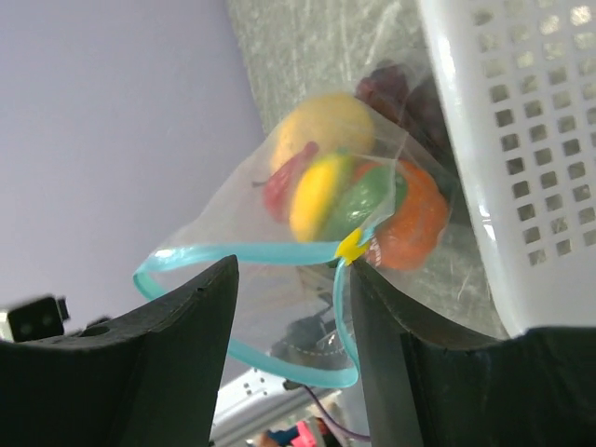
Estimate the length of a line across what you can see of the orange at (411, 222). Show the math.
Real span ≈ 6.9 cm
Opposite edges: (395, 268), (429, 175)
Span in pixels = √((429 − 395)² + (268 − 175)²) = 99 px
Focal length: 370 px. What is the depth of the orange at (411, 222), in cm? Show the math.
Distance = focal length × real span ÷ span in pixels = 370 × 6.9 ÷ 99 = 25.8 cm
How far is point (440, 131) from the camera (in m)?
0.310
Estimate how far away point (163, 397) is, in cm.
7.5
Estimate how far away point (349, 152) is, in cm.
24.6
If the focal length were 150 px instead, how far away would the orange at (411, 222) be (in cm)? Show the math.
Distance = focal length × real span ÷ span in pixels = 150 × 6.9 ÷ 99 = 10.5 cm
